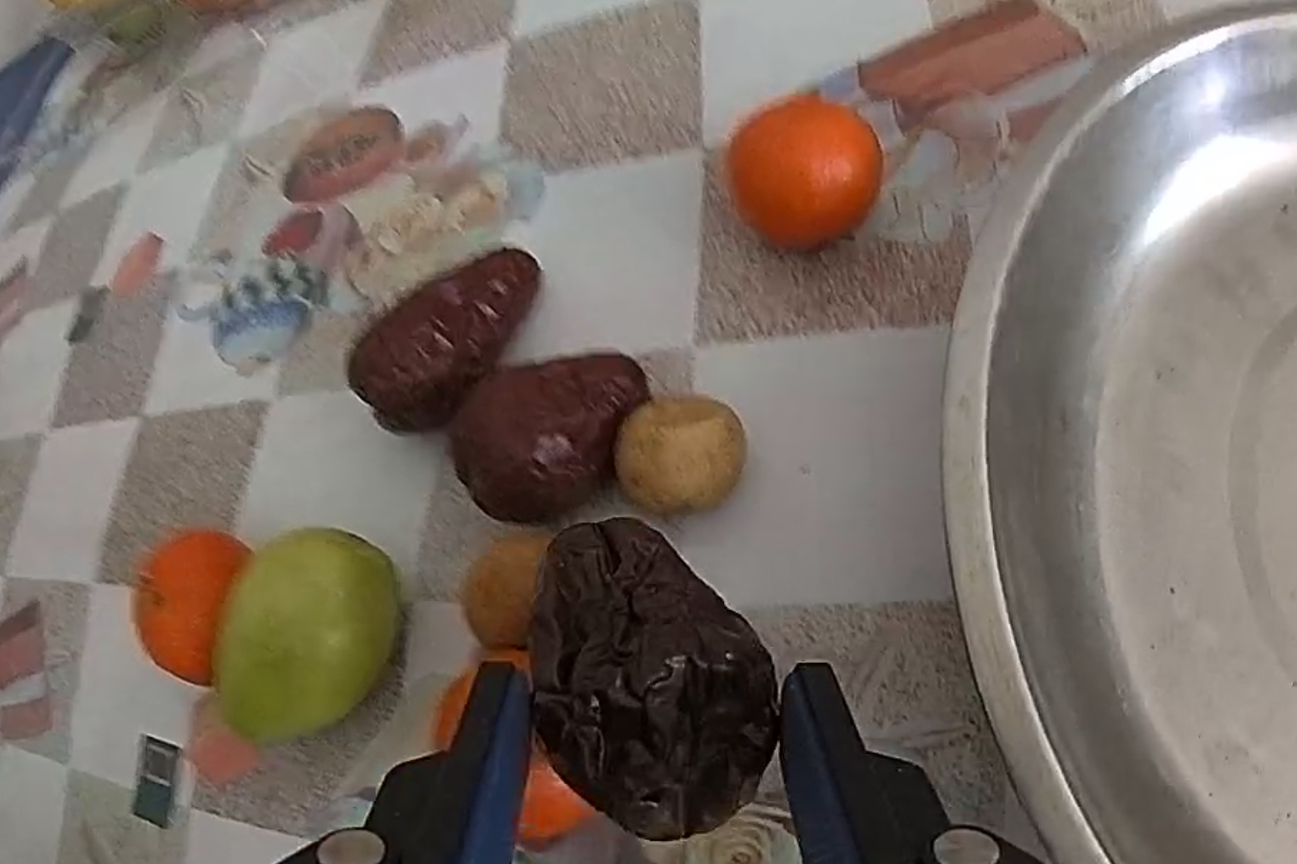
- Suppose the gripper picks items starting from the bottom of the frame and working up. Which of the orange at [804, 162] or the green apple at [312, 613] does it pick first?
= the green apple
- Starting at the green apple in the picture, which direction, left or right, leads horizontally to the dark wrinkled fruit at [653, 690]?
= right
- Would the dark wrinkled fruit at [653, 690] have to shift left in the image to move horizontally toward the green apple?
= yes
